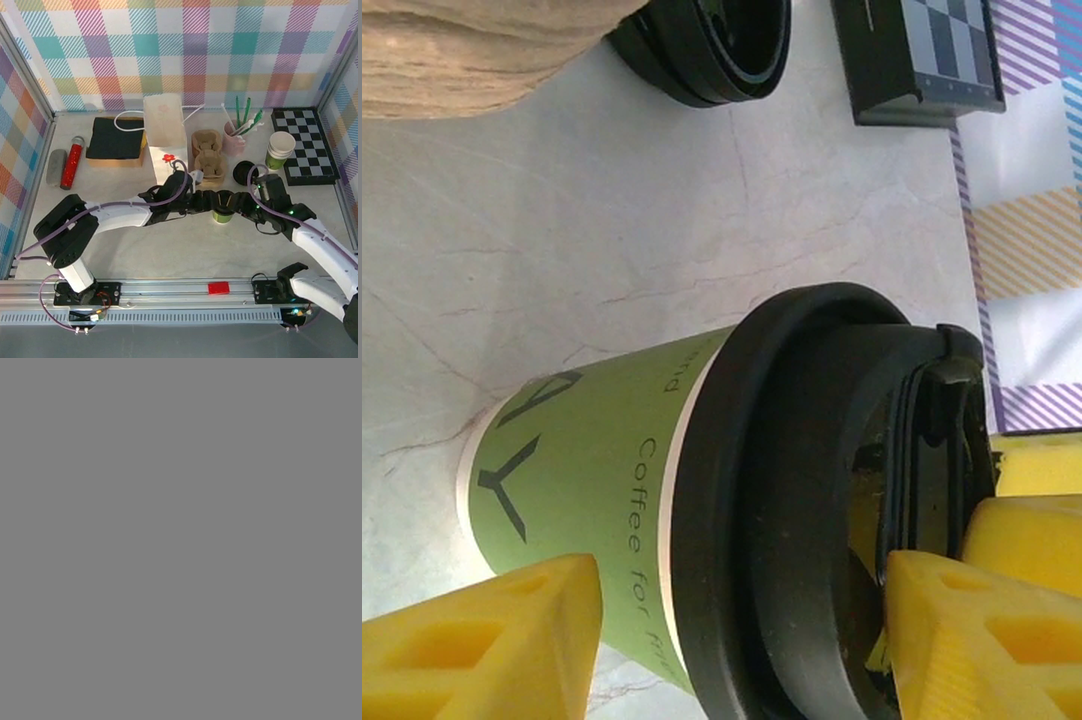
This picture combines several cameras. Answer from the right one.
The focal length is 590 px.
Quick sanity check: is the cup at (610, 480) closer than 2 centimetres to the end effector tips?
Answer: No
